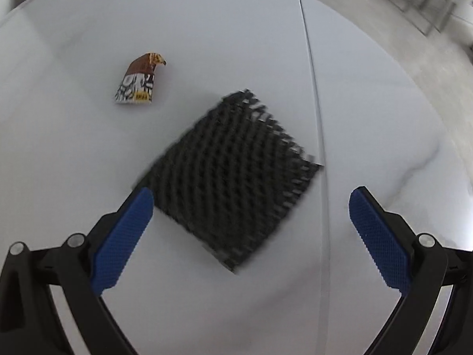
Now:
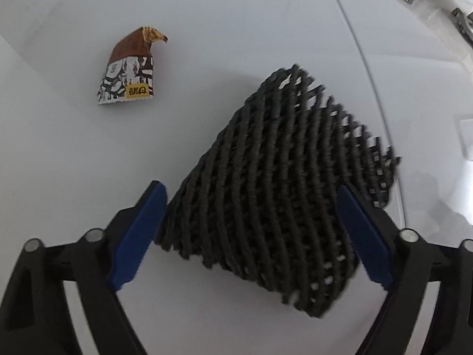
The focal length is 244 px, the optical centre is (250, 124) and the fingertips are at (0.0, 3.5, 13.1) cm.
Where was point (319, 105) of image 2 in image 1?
[259, 118]
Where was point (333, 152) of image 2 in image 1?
[261, 153]
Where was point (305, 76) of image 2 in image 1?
[252, 97]
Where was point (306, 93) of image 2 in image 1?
[250, 110]
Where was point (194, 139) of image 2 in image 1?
[172, 134]
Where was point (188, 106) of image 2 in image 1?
[173, 111]
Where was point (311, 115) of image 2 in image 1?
[250, 125]
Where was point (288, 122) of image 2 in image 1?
[231, 128]
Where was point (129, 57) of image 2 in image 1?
[139, 73]
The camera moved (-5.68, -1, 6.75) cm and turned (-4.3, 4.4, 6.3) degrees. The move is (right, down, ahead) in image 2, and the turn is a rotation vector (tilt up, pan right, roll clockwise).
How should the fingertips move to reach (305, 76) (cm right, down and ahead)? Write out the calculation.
In image 1: (252, 97)
Lens distortion: small
Corrected for the turn = (252, 97) rotated by (4.3, -4.4, -6.3) degrees = (229, 79)
Disparity in x = 229 - 305 = -76 px
Pixels from centre = 229 - 250 = -21 px
Depth = (focal length · move right - pixels from centre · move ahead) / disparity = (244 · (-5.68) - (-21) · 6.75) / (-76) = (-1385.92 - (-141.75)) / (-76) = -1244.17 / (-76) = 16.4 cm
Right of the camera = (x - centre x) · depth / focal length = (305 - 250) · 16.4 / 244 = 3.7 cm
Down from the camera = (y - centre y) · depth / focal length = (76 - 124) · 16.4 / 244 = -3.2 cm
From the fingertips = (right, down, depth) - fingertips = (3.7, -3.2, 16.4) - (0.0, 3.5, 13.1) = (3.7, -6.7, 3.3) cm
Would closing now pinch that exact spot? no
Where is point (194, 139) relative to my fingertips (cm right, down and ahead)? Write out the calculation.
In image 1: (172, 134)
Lens distortion: small
Corrected for the turn = (172, 134) rotated by (4.3, -4.4, -6.3) degrees = (152, 126)
Disparity in x = 152 - 194 = -42 px
Pixels from centre = 152 - 250 = -98 px
Depth = (focal length · move right - pixels from centre · move ahead) / disparity = (244 · (-5.68) - (-98) · 6.75) / (-42) = (-1385.92 - (-661.5)) / (-42) = -724.42 / (-42) = 17.2 cm
Right of the camera = (x - centre x) · depth / focal length = (194 - 250) · 17.2 / 244 = -3.9 cm
Down from the camera = (y - centre y) · depth / focal length = (139 - 124) · 17.2 / 244 = 1.1 cm
From the fingertips = (right, down, depth) - fingertips = (-3.9, 1.1, 17.2) - (0.0, 3.5, 13.1) = (-3.9, -2.4, 4.1) cm
Would closing now pinch that exact spot? no
